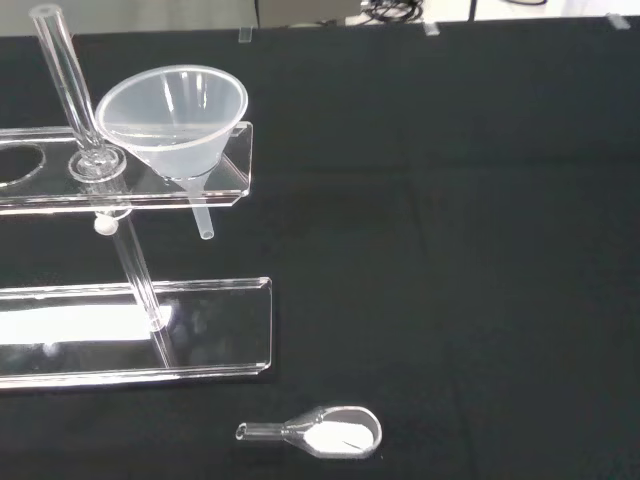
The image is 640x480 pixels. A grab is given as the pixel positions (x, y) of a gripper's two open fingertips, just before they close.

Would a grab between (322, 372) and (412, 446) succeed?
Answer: No

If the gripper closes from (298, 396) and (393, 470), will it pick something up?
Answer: Yes

